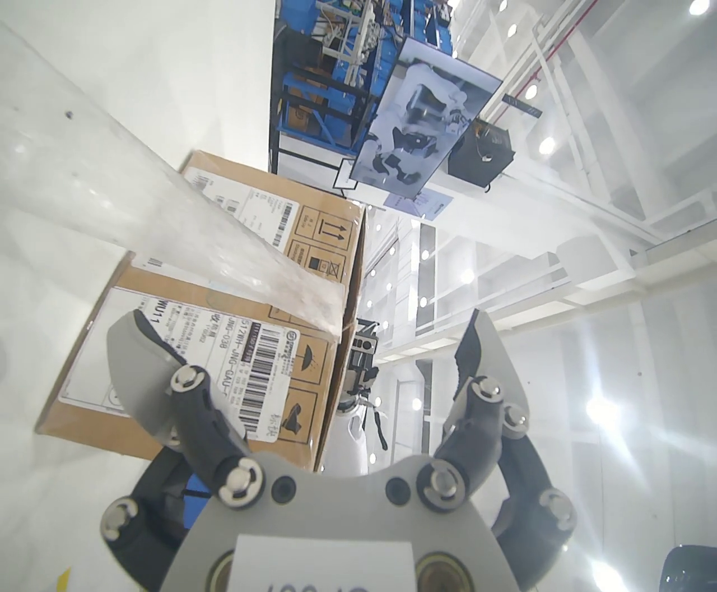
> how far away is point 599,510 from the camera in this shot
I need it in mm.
2961 mm
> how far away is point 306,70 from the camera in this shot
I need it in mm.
2260 mm
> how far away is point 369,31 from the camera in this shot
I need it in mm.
2336 mm
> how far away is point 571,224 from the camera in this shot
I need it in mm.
3547 mm
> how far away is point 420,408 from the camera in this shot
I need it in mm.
5397 mm
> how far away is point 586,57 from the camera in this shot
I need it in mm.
3437 mm
